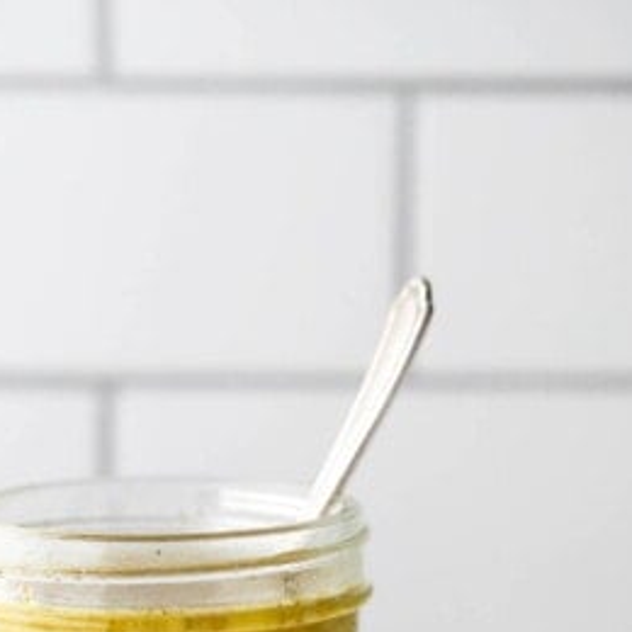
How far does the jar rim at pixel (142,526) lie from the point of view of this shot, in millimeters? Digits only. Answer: 696
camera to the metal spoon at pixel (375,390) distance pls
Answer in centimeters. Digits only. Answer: 65.9
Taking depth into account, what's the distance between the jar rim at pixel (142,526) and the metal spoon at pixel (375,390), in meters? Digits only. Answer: 0.057
